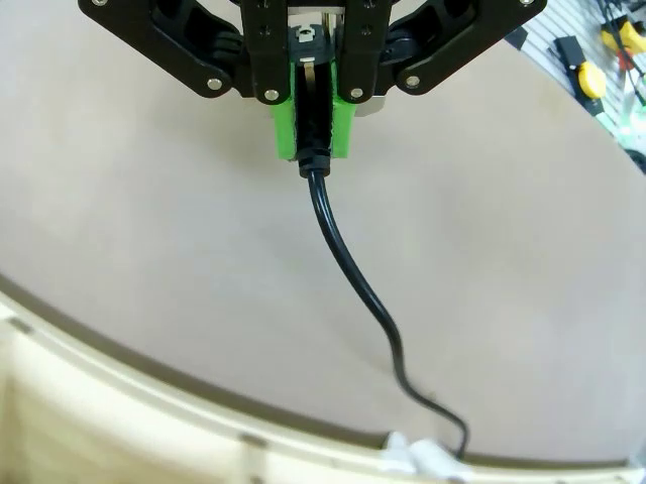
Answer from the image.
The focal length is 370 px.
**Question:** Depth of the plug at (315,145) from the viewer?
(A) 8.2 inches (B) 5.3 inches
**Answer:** B

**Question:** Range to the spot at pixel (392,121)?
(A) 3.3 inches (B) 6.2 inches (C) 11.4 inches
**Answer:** C

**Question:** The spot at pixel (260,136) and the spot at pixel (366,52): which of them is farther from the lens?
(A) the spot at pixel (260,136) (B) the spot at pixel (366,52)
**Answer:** A

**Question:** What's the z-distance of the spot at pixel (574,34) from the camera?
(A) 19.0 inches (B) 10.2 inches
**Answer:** A

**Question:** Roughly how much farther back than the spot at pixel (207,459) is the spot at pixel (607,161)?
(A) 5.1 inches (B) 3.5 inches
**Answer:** A

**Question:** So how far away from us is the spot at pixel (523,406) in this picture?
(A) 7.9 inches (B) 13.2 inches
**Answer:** B

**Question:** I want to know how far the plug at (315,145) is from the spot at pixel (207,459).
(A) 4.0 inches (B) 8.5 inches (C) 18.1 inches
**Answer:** B

